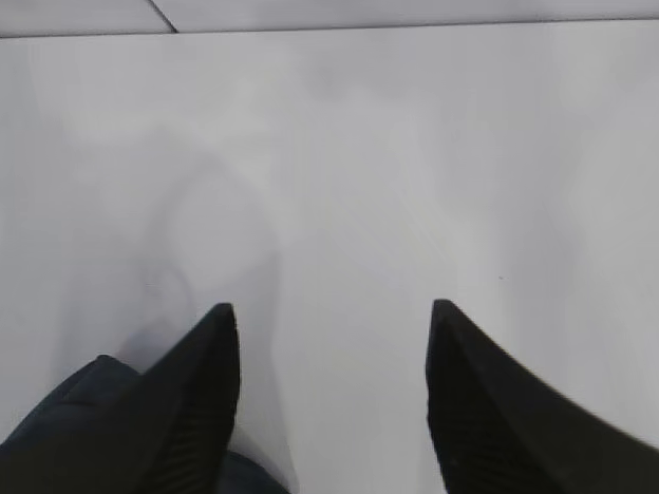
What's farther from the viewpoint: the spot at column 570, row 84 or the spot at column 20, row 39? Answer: The spot at column 20, row 39 is the more distant one.
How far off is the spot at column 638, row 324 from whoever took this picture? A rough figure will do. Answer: The spot at column 638, row 324 sits about 26 cm away.
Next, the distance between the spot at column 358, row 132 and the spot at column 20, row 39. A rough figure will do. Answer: 24 cm or so.
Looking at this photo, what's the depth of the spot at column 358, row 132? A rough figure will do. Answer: 30 cm, roughly.
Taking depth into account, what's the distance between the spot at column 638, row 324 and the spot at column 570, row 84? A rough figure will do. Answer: approx 13 cm
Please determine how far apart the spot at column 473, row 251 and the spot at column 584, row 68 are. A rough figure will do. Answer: Around 12 cm, point to point.
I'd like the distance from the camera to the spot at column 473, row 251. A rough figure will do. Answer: Approximately 28 cm.
